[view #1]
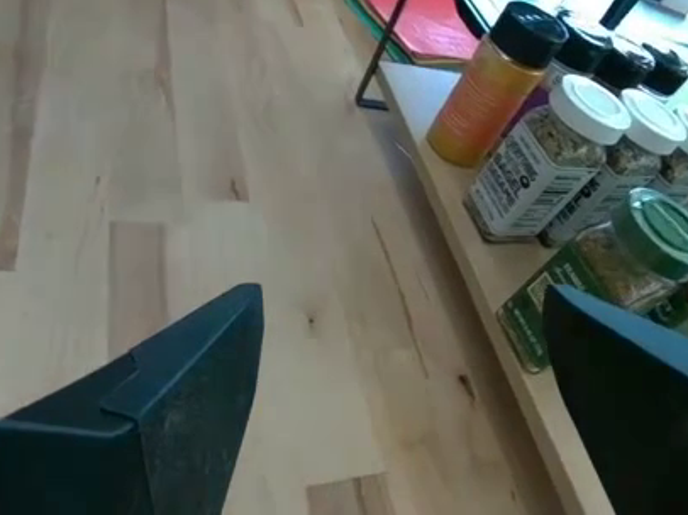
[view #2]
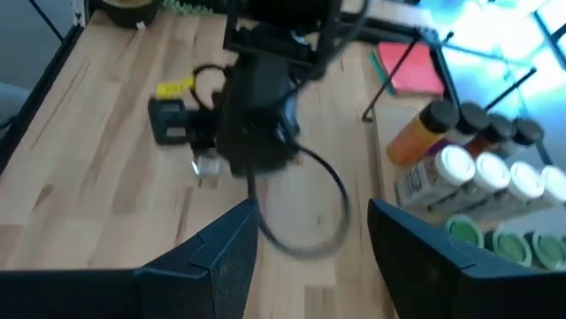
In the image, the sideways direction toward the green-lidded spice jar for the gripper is right.
